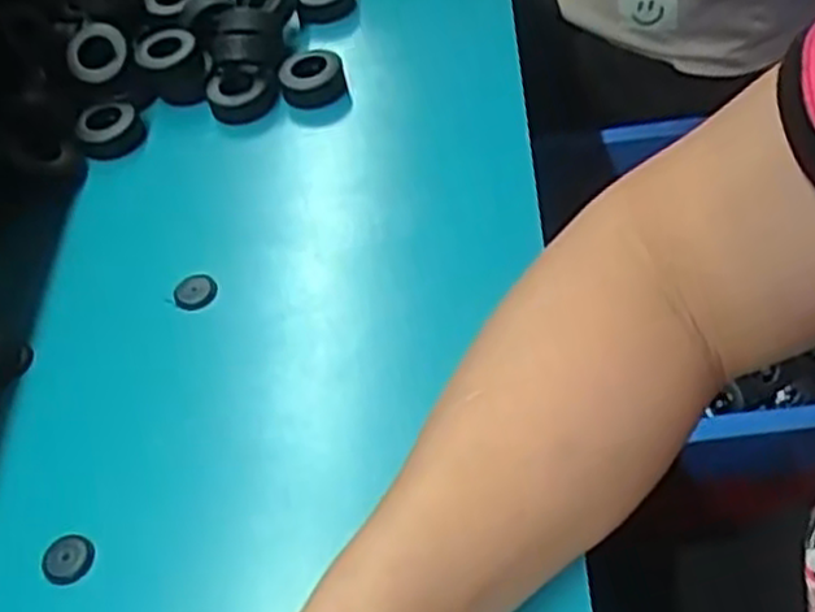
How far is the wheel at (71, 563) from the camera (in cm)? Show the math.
Opposite edges: (41, 559), (94, 559)
Physical span ≈ 2.2 cm
Span in pixels = 94 − 41 = 53 px
Focal length ≈ 930 px
Distance from the camera = focal length × physical span / span in pixels = 930 × 2.2 / 53 = 38.6 cm
